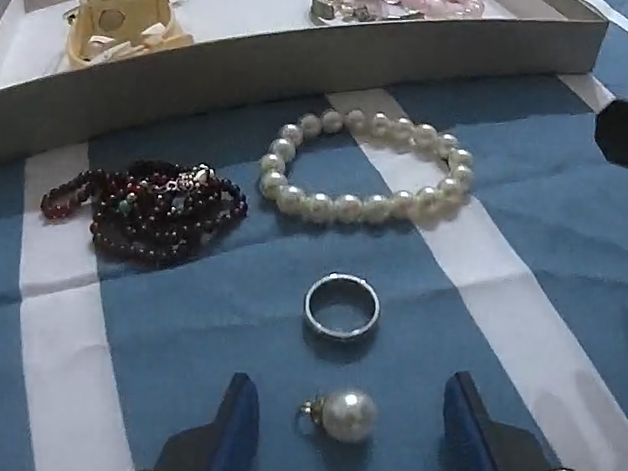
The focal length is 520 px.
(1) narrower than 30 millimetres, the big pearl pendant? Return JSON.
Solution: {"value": true}
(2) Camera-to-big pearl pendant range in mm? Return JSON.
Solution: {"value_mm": 118}
